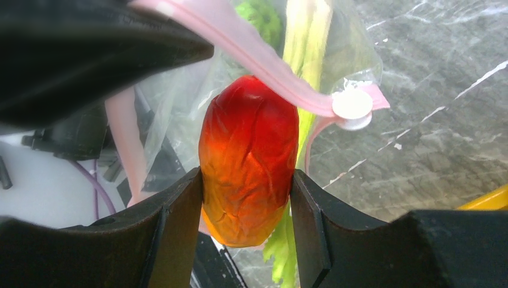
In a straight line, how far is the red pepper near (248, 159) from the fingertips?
3.5 cm away.
